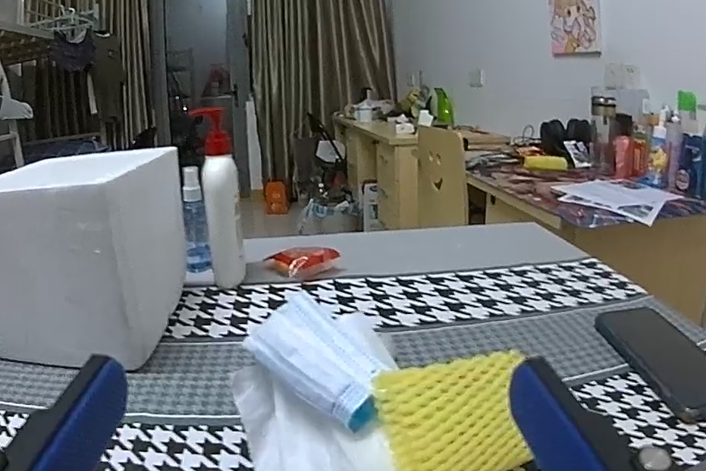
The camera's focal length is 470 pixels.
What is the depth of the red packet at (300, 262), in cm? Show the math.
Physical size ~ 8.3 cm
Endpoints: (269, 264), (337, 260)
Size in pixels = sqrt((337 - 269)**2 + (264 - 260)**2) = 68 px
Depth = focal length * physical size / size in pixels = 470 * 8.3 / 68 = 57.4 cm
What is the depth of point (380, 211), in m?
2.339
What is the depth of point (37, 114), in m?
3.570
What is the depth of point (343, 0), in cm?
365.9
